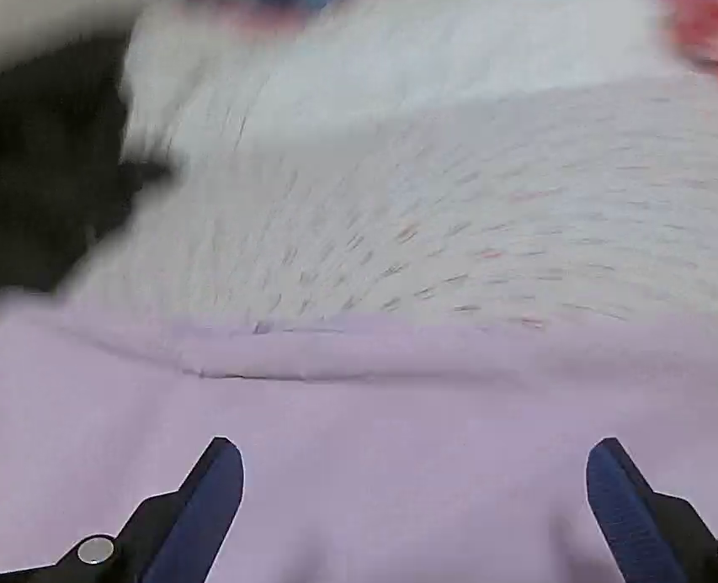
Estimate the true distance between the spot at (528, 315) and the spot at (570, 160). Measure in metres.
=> 0.187 meters
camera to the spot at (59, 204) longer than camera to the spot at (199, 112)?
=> no
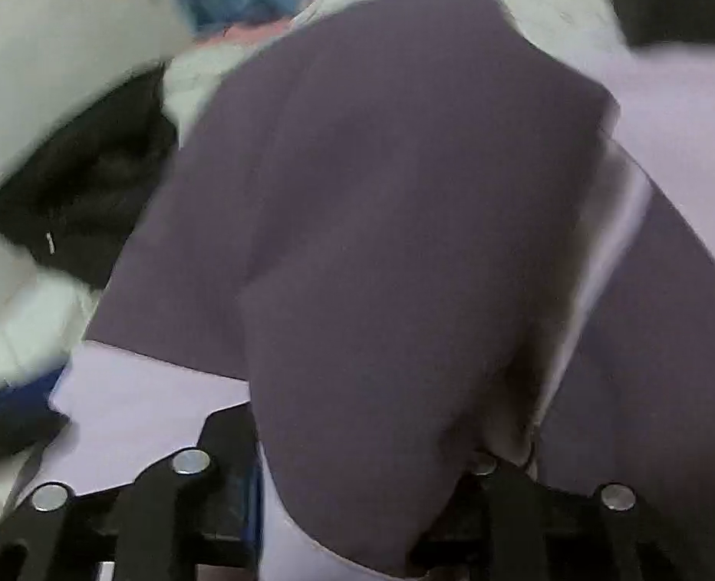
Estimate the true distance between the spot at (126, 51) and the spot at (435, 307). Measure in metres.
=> 1.636 meters
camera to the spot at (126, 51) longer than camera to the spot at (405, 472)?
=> yes
